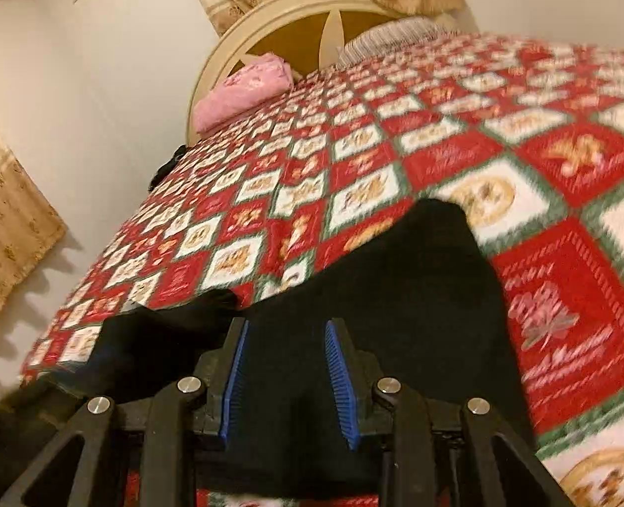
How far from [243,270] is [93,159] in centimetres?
202.5

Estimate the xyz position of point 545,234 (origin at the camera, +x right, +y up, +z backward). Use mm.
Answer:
(133, 10, -137)

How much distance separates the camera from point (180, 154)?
6.108 ft

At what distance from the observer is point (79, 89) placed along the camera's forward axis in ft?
5.051

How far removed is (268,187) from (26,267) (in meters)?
1.457

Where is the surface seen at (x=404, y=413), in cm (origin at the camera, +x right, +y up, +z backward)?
(2.3, -3.9, -6.6)

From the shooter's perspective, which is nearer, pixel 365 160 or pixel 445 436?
pixel 445 436

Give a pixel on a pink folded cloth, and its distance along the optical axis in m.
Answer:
(243, 93), 1.365 m

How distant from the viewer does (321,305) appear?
0.600ft

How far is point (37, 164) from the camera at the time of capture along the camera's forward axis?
1204 mm

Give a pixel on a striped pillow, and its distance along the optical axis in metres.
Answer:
[397, 33], 1.176 metres

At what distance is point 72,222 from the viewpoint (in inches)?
55.82

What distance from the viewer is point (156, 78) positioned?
1666 millimetres

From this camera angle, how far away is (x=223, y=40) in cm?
150.1

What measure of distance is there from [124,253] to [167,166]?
1.294 metres

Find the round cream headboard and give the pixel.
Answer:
(282,18)

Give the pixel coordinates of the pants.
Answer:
[411, 291]

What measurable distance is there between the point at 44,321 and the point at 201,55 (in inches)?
72.62

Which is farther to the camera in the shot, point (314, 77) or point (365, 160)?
point (314, 77)

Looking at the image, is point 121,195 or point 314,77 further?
point 121,195

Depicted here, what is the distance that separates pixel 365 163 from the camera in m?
0.374
